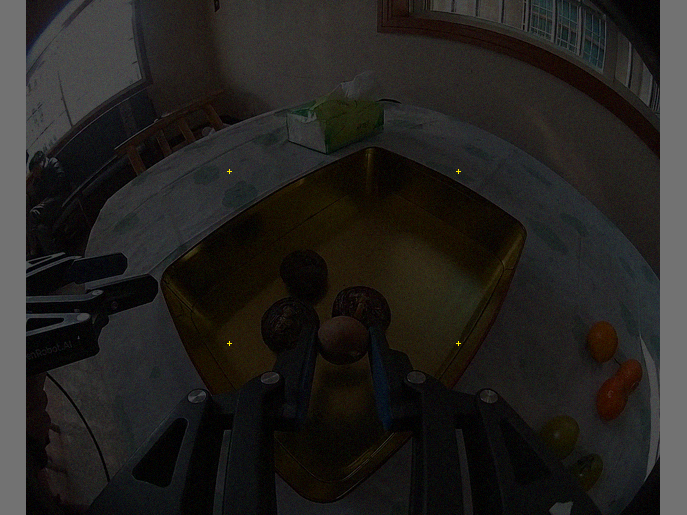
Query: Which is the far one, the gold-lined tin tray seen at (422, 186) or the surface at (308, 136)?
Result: surface at (308, 136)
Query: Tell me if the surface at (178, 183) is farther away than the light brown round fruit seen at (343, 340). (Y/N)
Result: Y
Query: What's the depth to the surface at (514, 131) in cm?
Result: 47.4
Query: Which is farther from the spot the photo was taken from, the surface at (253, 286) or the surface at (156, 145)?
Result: surface at (156, 145)
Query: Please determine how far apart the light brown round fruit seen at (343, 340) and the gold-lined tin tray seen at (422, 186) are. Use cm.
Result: 17.7
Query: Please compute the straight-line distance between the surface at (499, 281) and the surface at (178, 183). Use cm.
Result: 43.4
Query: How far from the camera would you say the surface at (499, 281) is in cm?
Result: 17.8
